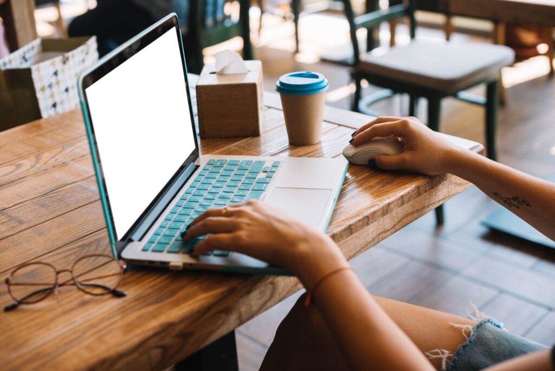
Q1. Distance of the laptop keyboard @ <210, 195> relative to the paper coffee cup @ <303, 106>? Give it in millimeters.
A1. ~228 mm

Q2. Distance of the eyeglasses @ <82, 278> relative to the laptop @ <175, 165>? Give it in millimeters.
A2. ~218 mm

Q3. Distance of the computer mouse @ <372, 149> relative to the tissue box @ <230, 102>? Give it in millimeters.
A3. ~242 mm

